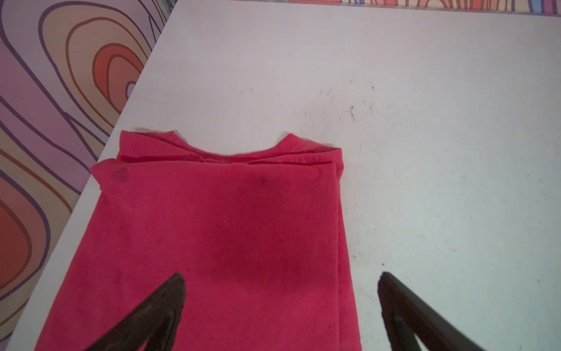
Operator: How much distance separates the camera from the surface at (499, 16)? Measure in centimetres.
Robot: 31.0
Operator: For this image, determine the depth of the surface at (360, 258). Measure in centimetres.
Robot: 19.4
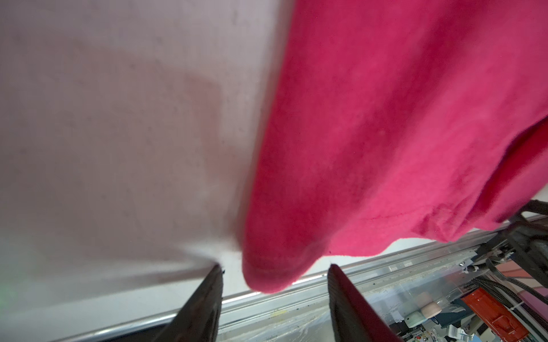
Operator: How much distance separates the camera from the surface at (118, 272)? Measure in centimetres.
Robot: 7.5
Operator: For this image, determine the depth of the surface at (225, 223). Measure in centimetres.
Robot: 7.7
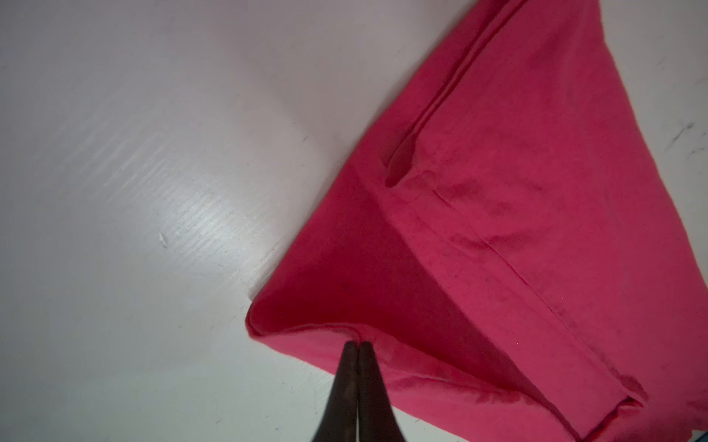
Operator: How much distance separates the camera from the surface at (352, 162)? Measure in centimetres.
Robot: 13.4
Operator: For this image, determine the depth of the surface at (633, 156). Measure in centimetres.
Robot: 16.8
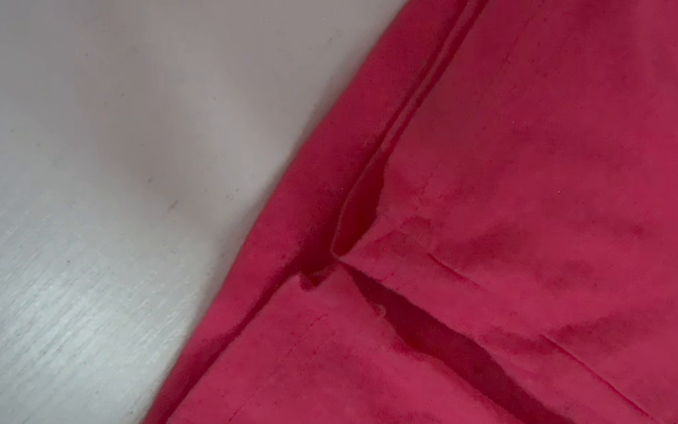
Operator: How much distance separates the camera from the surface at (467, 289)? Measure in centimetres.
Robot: 14.8
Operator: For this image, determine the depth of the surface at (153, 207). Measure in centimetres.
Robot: 13.2
